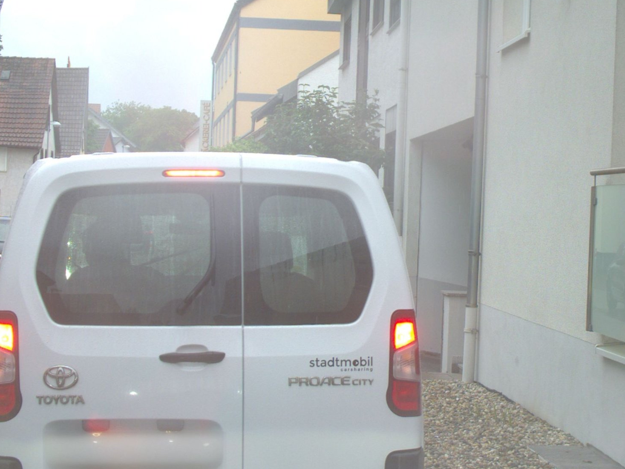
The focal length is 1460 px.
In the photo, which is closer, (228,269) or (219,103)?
(228,269)

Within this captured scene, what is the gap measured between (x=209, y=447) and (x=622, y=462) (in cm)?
435

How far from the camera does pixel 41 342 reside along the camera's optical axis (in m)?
5.45

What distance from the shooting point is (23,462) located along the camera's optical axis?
17.7 feet

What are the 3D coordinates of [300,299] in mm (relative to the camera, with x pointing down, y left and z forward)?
(248, 45, 5637)

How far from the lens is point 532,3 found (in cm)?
1319

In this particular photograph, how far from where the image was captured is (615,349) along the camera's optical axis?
368 inches

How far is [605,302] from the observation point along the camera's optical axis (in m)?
9.38

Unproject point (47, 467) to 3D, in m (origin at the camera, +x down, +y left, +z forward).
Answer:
(0.86, 0.98, 5.43)

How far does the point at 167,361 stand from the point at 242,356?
280 millimetres

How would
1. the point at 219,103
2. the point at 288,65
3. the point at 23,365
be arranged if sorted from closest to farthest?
the point at 23,365 → the point at 288,65 → the point at 219,103

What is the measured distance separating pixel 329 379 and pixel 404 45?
1663 centimetres

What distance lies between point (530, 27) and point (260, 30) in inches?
1638

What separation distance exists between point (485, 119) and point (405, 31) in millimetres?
7340

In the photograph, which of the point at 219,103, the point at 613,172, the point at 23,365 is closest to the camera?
the point at 23,365

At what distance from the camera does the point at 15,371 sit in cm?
549

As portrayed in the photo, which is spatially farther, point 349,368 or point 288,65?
point 288,65

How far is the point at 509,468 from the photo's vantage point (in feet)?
30.0

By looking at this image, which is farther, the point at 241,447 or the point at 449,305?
the point at 449,305

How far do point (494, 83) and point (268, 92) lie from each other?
40.8 meters

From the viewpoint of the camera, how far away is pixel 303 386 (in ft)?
18.0

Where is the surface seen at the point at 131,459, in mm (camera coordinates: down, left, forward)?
(830, 672, 5439)

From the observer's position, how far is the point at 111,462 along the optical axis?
5.45 metres
